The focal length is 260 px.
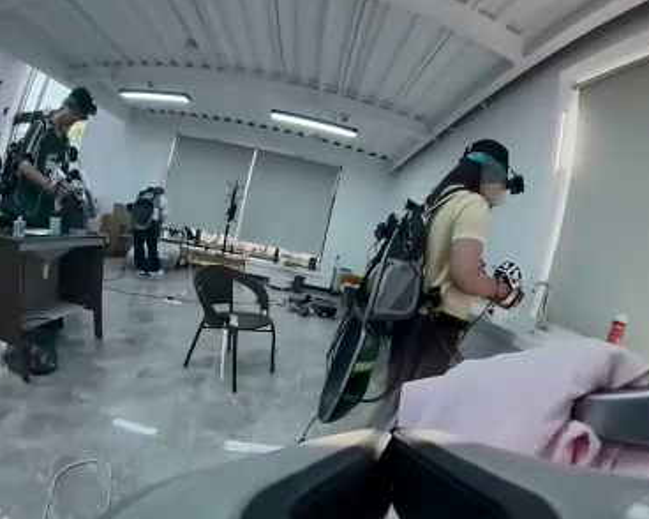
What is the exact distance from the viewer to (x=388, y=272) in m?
0.773

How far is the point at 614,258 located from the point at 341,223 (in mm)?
3785

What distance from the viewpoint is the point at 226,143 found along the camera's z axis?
4294 mm

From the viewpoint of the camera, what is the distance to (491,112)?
2.128 m

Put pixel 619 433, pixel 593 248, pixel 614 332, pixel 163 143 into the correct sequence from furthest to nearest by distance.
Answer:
1. pixel 163 143
2. pixel 593 248
3. pixel 614 332
4. pixel 619 433

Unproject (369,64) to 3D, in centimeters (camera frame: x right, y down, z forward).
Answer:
(37.2, -207.8, 253.6)

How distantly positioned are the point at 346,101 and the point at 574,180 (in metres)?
2.861

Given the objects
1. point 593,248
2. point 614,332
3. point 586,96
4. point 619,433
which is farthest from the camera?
point 586,96

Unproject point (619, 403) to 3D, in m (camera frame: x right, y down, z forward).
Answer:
(0.141, 0.067, 0.066)

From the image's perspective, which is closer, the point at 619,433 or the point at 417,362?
the point at 619,433

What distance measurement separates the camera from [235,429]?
45.06 inches

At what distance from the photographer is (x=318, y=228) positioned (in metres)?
4.453

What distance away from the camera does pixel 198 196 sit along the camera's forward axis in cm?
438.4

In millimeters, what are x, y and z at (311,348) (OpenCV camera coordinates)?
(-140, 804, 2362)

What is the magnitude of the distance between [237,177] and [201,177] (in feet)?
1.923

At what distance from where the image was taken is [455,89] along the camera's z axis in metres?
2.418

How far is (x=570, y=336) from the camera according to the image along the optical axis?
879mm

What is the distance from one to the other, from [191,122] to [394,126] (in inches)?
130.32

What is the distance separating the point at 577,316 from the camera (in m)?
1.009

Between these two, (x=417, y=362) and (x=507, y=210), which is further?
(x=507, y=210)

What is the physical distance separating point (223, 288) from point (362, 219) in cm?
300.8

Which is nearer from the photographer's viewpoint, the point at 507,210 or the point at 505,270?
the point at 505,270

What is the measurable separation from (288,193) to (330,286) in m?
1.668
